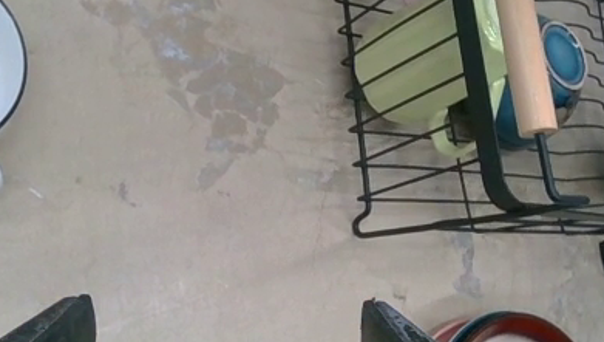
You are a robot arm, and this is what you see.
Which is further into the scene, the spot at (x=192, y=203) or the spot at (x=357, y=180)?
the spot at (x=357, y=180)
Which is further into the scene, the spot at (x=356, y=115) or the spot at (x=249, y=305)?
the spot at (x=356, y=115)
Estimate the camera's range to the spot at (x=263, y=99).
approximately 19.3 inches
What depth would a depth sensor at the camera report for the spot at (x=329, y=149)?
approximately 20.2 inches
